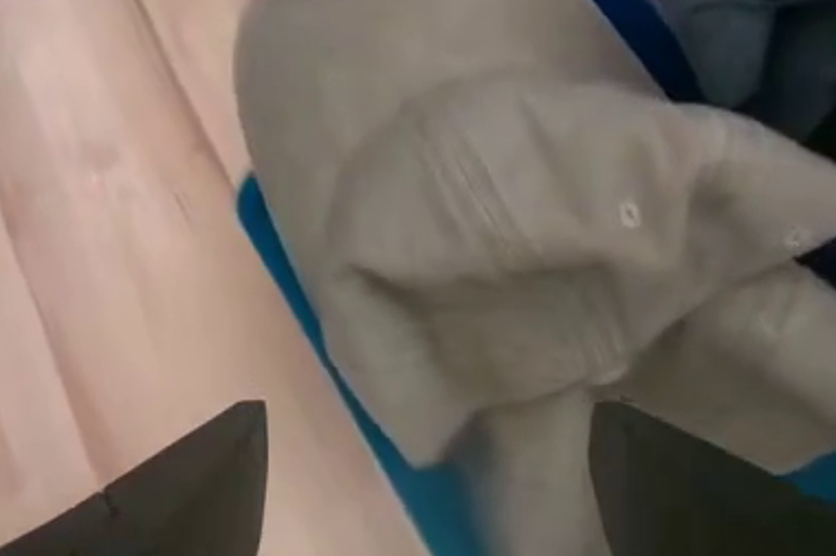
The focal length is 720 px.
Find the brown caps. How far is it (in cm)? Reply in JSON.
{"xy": [551, 240], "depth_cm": 21.2}
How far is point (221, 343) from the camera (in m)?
0.38
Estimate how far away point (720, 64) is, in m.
0.21
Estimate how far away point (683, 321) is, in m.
0.27
